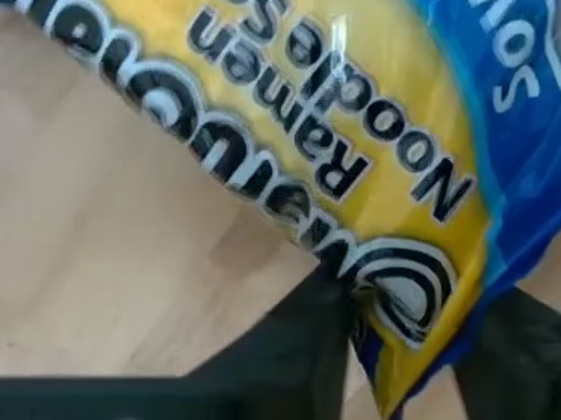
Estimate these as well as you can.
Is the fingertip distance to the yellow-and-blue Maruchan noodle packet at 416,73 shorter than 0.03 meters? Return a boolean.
false

